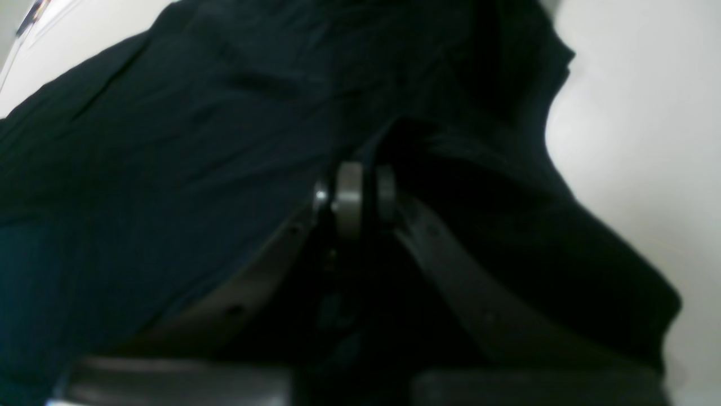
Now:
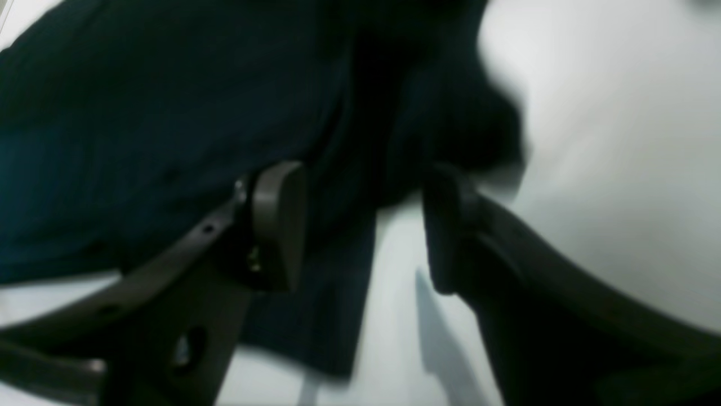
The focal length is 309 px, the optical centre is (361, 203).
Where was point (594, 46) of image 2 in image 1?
[714, 210]
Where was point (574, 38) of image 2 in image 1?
[682, 196]
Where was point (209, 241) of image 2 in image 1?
on the gripper
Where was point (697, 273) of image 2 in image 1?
out of view
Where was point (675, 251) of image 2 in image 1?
out of view
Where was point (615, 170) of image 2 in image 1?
out of view
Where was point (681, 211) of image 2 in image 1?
out of view
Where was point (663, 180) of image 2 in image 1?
out of view
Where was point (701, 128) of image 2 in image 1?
out of view
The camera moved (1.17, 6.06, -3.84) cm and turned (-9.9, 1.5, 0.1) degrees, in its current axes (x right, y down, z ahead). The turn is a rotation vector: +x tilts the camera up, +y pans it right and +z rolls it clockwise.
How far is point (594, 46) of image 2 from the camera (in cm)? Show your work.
In image 1: (714, 210)
Lens distortion: too large to triangulate
Depth ~ 15.2 cm
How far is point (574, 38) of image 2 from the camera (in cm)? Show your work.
In image 1: (682, 196)
Lens distortion: small
Corrected for the turn = (682, 196) rotated by (9.9, -1.5, -0.1) degrees = (671, 142)
Parallax in y = 142 - 38 = 104 px
Pixels from centre = 142 - 203 = -61 px
Depth = (focal length * move down - pixels from centre * move ahead) / parallax = (309 * 6.06 - (-61) * (-3.84)) / 104 = (1872.54 - 234.24) / 104 = 1638.3 / 104 = 15.8 cm
